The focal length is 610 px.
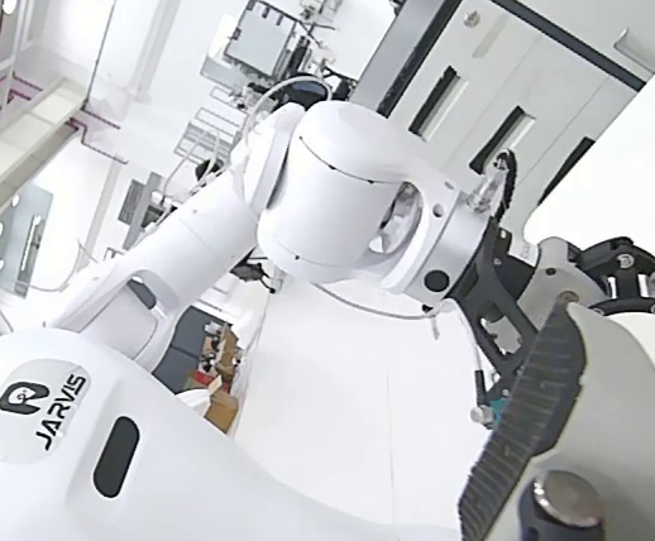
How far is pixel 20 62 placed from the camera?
6115 mm

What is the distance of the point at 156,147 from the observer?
240.01 inches

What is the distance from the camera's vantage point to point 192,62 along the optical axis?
18.806 feet

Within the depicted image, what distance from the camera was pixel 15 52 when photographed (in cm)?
587.2

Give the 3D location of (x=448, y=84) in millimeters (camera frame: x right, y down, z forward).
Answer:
(179, -292, 1016)

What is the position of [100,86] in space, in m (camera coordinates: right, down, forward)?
(-2.341, -1.840, 6.032)

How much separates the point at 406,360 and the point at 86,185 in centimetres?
387.5

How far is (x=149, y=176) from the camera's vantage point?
6014mm

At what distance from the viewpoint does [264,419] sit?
441.4 cm

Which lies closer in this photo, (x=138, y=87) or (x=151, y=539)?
(x=151, y=539)

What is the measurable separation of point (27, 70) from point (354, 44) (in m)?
3.668

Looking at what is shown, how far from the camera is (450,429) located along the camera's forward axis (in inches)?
115.20

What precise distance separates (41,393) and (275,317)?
490.0 cm

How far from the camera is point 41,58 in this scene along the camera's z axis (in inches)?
237.88

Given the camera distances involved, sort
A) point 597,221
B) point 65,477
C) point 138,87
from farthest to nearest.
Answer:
1. point 138,87
2. point 597,221
3. point 65,477

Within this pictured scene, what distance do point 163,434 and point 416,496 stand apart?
2.674 metres

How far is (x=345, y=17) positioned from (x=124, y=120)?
106.67 inches

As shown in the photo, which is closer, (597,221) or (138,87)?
(597,221)

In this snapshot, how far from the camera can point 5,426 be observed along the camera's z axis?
376 mm

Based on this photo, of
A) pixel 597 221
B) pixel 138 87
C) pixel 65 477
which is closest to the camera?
pixel 65 477

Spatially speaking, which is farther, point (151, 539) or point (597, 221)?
point (597, 221)

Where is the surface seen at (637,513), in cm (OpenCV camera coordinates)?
(3.9, 3.1, 7.8)

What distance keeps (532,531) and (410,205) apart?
32.7 centimetres
